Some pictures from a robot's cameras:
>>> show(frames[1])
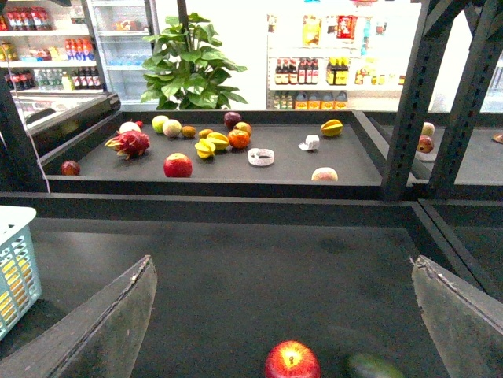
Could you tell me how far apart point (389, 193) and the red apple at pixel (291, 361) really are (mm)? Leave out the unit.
527
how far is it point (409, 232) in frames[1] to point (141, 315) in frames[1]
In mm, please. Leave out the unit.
800
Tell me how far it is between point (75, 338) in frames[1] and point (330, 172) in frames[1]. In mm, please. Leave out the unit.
942
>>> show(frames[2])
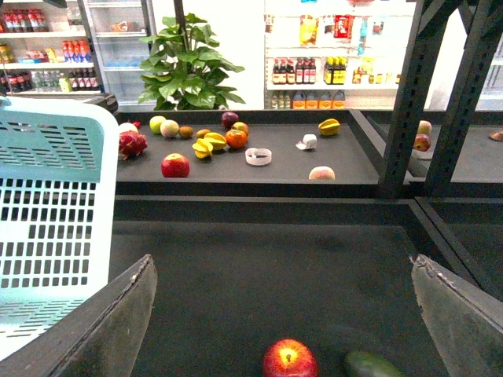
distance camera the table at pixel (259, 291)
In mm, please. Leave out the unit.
632
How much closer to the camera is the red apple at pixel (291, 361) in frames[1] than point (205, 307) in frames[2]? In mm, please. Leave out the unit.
156
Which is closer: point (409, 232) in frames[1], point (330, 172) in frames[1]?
point (409, 232) in frames[1]
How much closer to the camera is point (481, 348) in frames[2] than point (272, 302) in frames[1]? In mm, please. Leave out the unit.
537
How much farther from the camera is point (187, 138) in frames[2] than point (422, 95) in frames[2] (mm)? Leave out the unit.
664
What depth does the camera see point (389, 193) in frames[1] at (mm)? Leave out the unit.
807
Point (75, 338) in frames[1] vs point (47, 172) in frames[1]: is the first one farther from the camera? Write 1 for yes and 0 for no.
0
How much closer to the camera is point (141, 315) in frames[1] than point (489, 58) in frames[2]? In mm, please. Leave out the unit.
559
